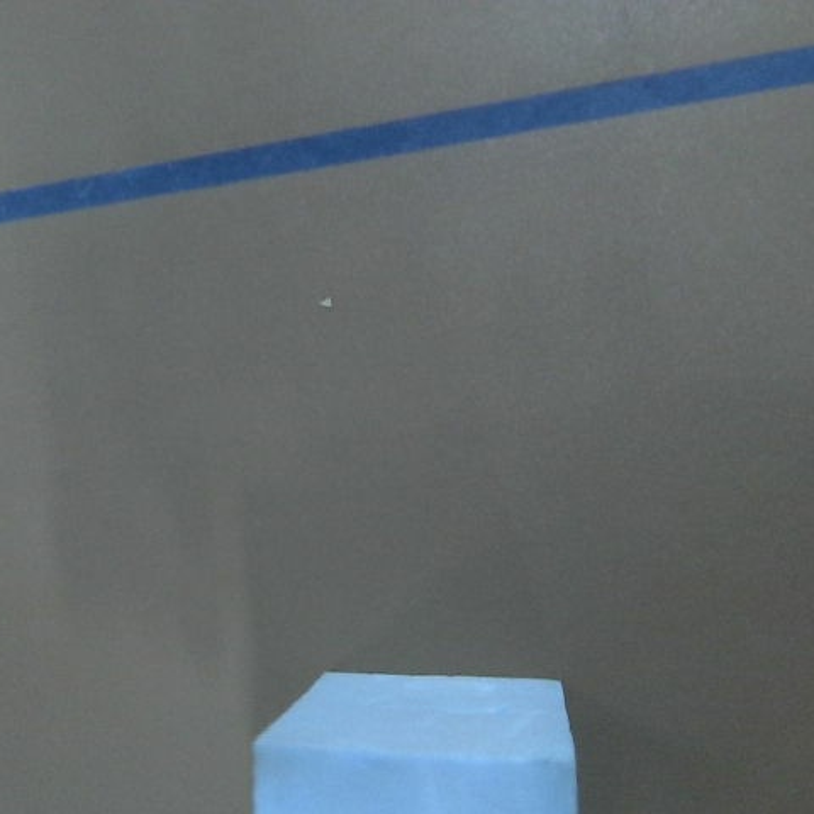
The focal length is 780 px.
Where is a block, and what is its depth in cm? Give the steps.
Location: (370, 745)
Opposite edges: (255, 743), (572, 743)
Size in pixels = 572 - 255 = 317 px
Real size ≈ 6.1 cm
Depth = focal length * real size / size in pixels = 780 * 6.1 / 317 = 15.0 cm
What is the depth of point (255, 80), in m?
0.23
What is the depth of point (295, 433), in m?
0.22
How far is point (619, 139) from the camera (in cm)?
20.8
